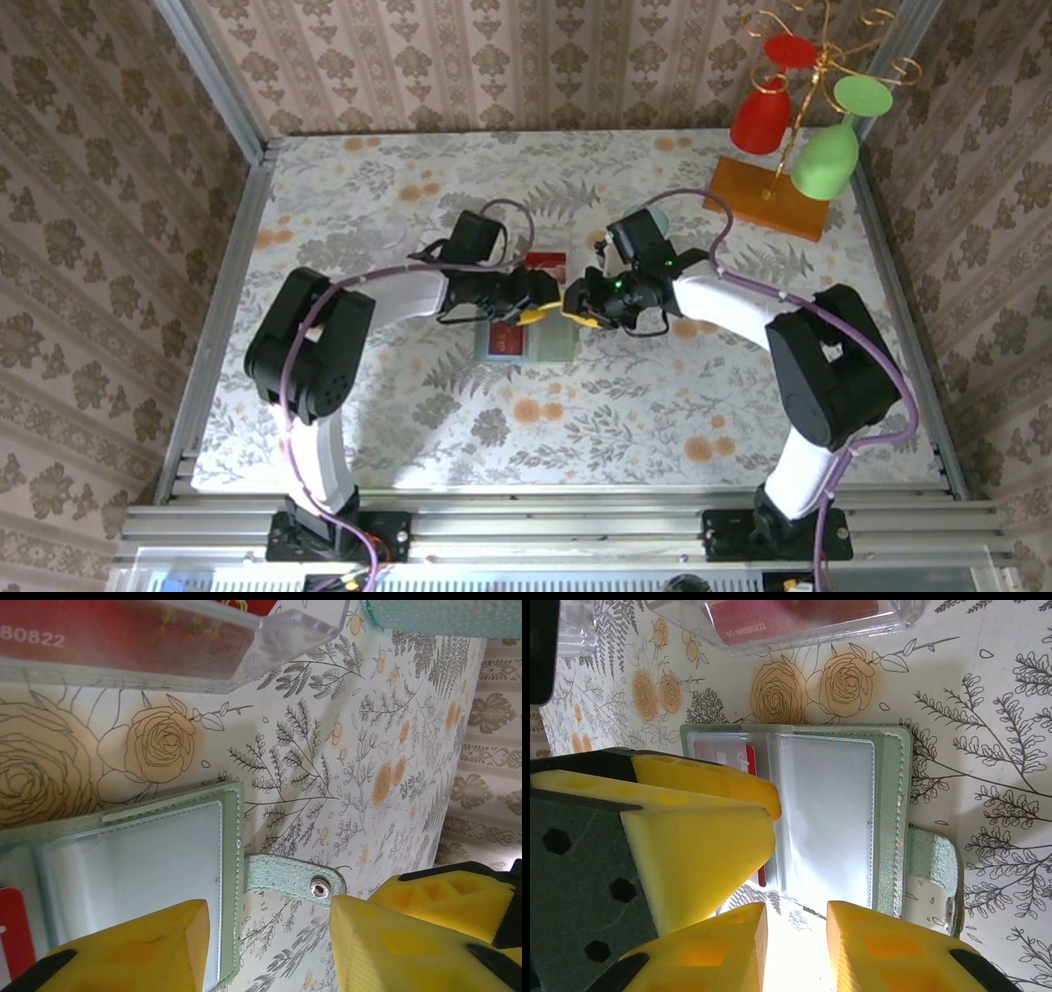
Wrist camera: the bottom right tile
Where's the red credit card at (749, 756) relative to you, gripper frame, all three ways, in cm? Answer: 2.4 centimeters to the left, 1.8 centimeters up, 9.4 centimeters forward
